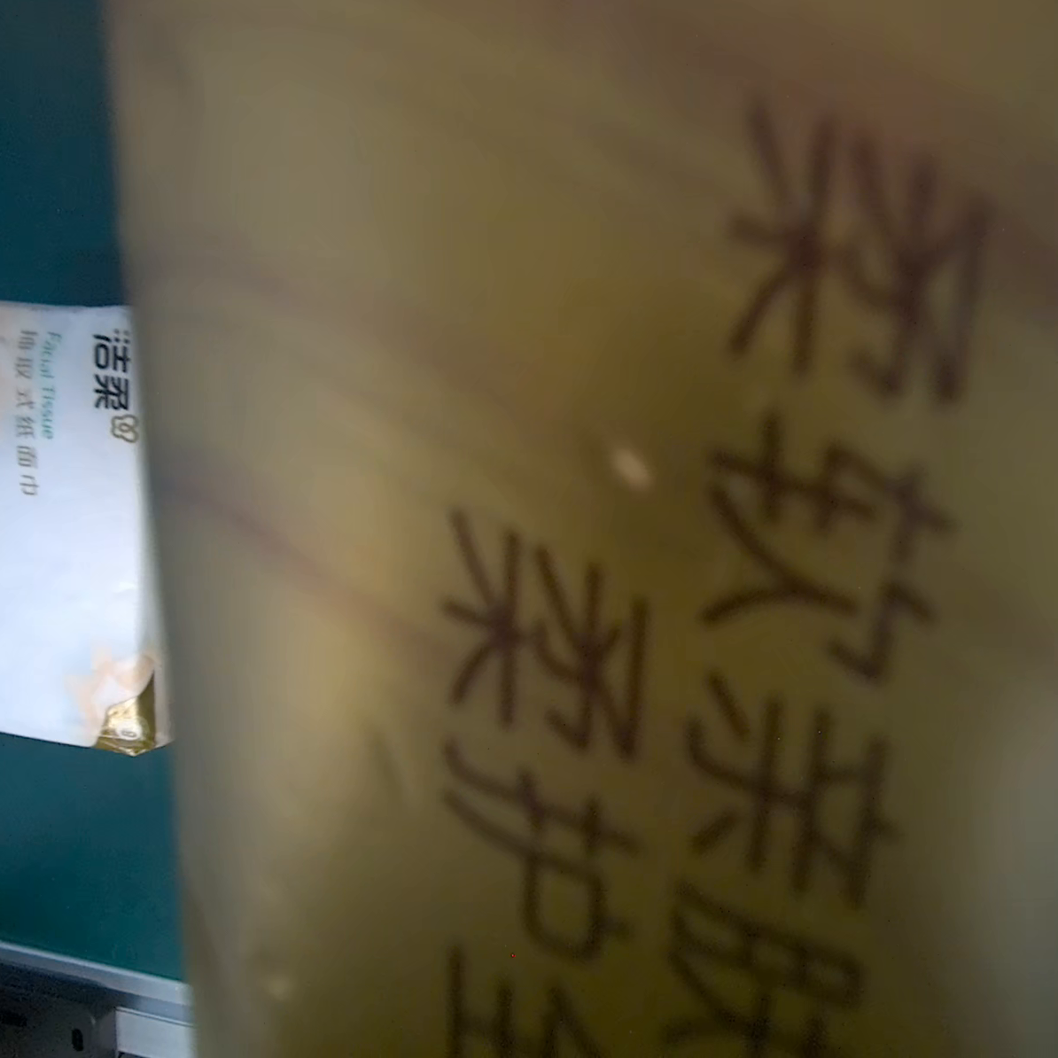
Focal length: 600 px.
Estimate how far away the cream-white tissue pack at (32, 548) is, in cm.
18.2
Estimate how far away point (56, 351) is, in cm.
18.2
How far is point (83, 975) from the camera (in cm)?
28.0
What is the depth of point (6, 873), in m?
0.280
